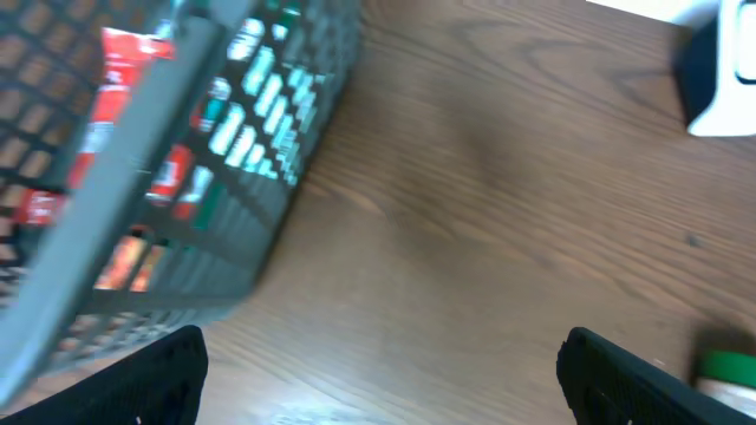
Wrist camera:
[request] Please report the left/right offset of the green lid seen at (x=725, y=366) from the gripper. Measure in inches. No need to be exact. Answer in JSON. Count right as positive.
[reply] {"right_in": 11}
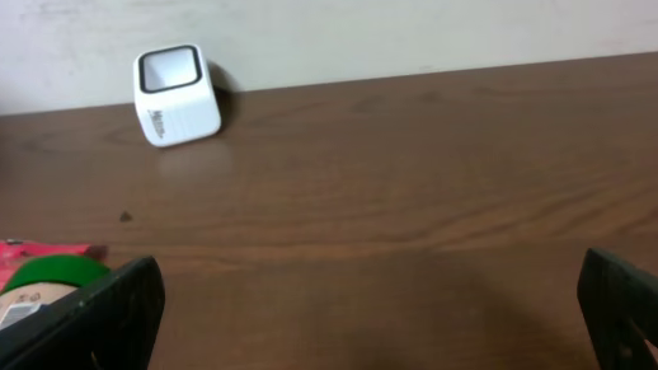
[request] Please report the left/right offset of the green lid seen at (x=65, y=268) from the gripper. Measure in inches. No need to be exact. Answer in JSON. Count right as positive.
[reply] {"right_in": -7}
